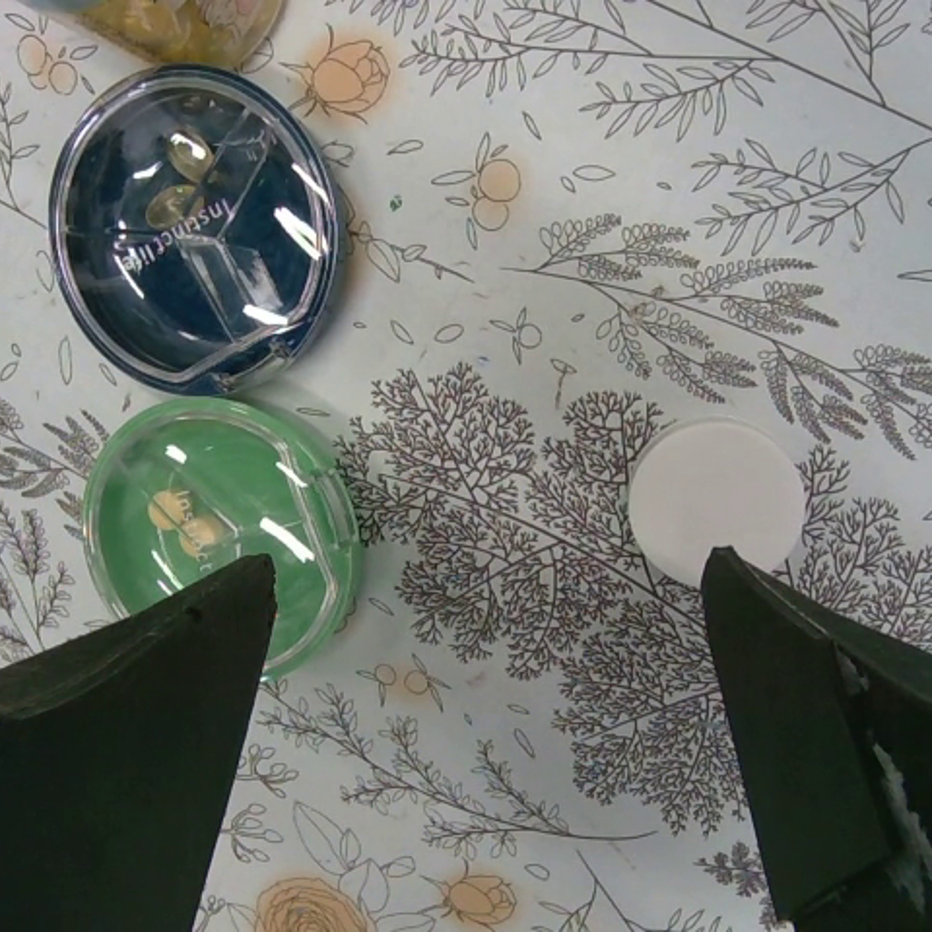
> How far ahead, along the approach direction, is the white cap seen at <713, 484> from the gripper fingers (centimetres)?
2.7 cm
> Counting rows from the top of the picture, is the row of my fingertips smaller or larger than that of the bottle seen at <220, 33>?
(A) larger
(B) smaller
(A)
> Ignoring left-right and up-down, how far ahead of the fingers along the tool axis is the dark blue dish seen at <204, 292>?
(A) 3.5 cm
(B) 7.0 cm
(B)
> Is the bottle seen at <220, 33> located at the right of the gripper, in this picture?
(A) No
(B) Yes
(A)
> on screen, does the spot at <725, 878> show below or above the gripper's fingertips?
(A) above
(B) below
(B)
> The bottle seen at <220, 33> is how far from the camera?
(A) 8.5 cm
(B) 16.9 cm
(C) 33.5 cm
(B)
